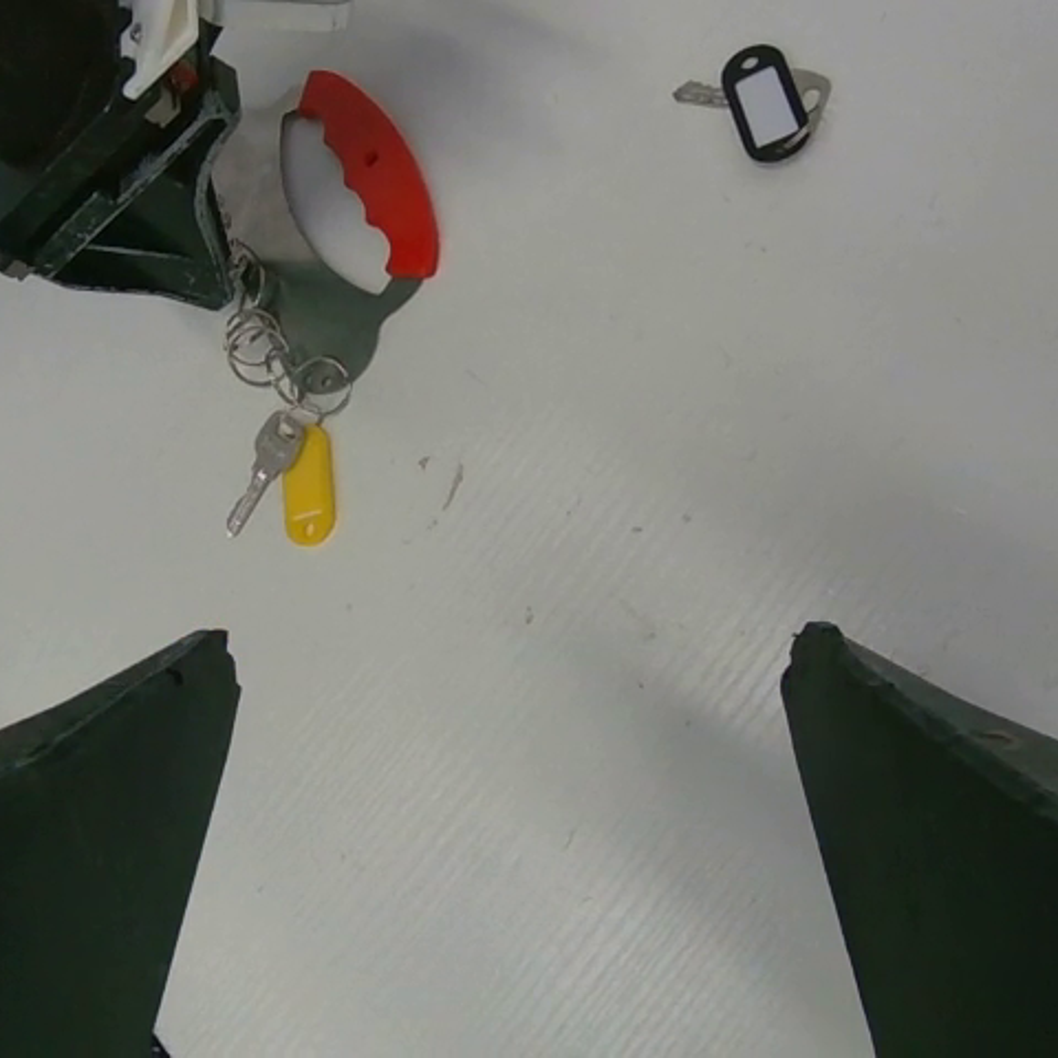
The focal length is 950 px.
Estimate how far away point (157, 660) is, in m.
0.128
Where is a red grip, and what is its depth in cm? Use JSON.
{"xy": [362, 137], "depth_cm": 38.8}
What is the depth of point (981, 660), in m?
0.269
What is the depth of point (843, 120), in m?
0.312
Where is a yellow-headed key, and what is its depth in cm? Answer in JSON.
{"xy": [311, 474], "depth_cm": 37.1}
